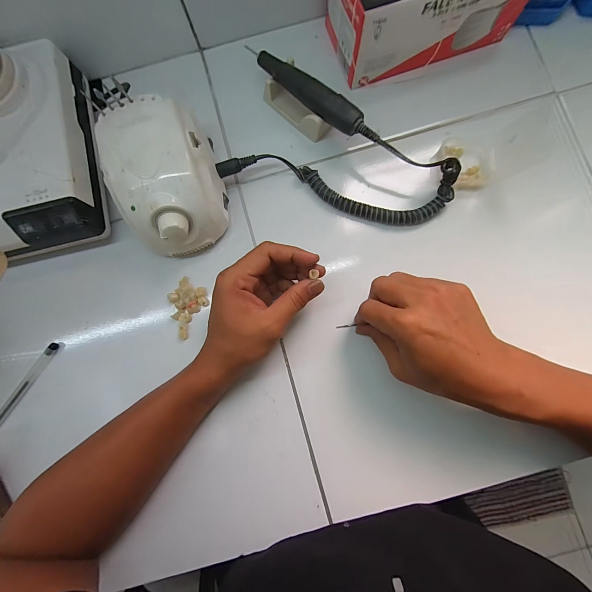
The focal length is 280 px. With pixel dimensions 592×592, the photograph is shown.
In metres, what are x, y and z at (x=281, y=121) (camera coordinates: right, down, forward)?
(-0.018, -0.220, 0.355)

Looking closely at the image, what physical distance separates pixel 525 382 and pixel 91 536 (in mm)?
396

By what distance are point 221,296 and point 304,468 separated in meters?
0.211

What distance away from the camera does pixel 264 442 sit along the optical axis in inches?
12.44

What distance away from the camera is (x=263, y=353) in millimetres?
261

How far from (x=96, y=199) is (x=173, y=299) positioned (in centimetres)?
13.8

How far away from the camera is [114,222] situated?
336 millimetres

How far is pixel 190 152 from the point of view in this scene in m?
0.277

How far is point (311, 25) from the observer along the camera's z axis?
1.197 feet

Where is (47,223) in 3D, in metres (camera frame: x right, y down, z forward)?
(-0.254, -0.074, 0.289)

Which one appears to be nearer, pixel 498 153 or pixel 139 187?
pixel 139 187

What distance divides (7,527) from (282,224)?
38.0 centimetres

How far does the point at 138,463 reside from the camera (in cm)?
26.1

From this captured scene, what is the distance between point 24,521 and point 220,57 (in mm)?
536

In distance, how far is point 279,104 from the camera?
1.163ft

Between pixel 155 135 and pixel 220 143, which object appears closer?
pixel 155 135

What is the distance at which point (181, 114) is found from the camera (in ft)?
0.939

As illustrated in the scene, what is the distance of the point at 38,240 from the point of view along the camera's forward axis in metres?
0.306

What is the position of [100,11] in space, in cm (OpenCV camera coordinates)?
(-27.3, -39.7, 39.3)

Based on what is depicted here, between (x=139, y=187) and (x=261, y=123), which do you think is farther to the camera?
(x=261, y=123)

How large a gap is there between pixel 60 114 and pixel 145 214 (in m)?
0.144
